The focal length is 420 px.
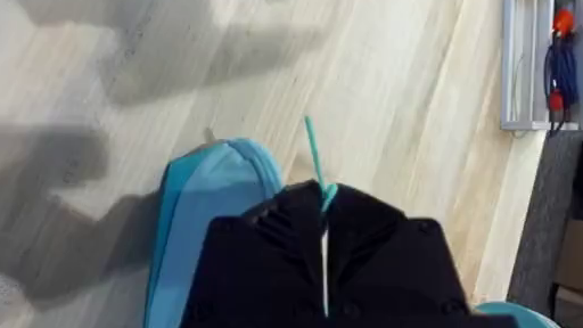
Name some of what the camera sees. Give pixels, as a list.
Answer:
- soft blue bag [195,247]

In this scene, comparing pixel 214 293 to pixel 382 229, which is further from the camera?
pixel 382 229

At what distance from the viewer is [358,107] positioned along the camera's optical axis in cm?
36.5

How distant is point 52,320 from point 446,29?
42.5 cm

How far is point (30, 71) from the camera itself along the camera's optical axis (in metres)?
0.228

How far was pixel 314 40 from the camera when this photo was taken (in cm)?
33.3

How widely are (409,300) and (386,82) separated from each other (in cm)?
30.1

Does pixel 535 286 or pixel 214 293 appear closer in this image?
pixel 214 293

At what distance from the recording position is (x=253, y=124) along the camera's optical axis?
1.005ft

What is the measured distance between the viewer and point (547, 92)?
48.1 cm

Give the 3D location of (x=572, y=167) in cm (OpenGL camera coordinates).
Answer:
(194.8, -2.7, -275.5)

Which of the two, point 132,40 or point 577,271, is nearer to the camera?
point 132,40

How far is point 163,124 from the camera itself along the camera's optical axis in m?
0.270

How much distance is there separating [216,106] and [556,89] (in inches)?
16.94

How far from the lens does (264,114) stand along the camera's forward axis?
1.022ft

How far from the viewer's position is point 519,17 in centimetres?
50.1

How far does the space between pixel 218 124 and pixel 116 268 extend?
0.110 meters

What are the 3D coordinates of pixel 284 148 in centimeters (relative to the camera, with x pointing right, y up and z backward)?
(-0.5, 1.2, -32.3)
